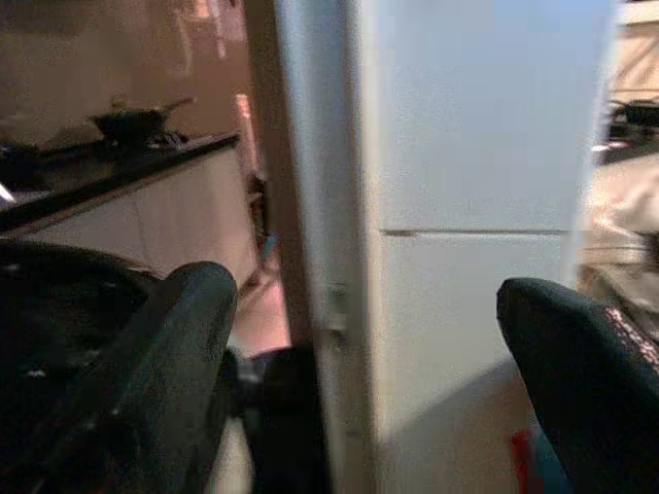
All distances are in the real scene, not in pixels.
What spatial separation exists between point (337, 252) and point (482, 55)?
0.494ft

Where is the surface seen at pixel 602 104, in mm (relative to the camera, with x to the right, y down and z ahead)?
(154, -81, 238)

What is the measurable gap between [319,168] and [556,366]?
0.207 meters

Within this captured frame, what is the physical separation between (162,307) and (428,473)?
38.6 cm

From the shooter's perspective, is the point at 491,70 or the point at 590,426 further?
the point at 491,70

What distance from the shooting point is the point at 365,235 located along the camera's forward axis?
28.6 centimetres

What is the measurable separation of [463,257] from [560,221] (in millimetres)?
65

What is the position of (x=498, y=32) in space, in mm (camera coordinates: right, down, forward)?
(91, -118, 229)

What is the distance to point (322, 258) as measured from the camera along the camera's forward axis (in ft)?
0.968

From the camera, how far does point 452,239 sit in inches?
11.32

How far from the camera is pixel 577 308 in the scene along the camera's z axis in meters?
0.073

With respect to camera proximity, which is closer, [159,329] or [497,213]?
[159,329]

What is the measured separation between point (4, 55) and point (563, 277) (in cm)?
109.1

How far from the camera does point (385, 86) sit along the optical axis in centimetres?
24.8

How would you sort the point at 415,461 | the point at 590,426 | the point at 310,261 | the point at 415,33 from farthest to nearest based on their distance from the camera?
the point at 415,461 > the point at 310,261 > the point at 415,33 > the point at 590,426

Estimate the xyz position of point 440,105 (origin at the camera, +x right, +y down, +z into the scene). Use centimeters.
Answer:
(6.4, -8.4, 25.0)

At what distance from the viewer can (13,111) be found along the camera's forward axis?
35.01 inches

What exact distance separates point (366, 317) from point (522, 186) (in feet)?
0.461

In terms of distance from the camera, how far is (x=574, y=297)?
7.8 cm

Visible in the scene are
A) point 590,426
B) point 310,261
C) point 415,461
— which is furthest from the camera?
point 415,461

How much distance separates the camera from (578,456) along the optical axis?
0.070 metres

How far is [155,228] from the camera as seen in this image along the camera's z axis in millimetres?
1013

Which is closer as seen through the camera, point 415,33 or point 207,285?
point 207,285
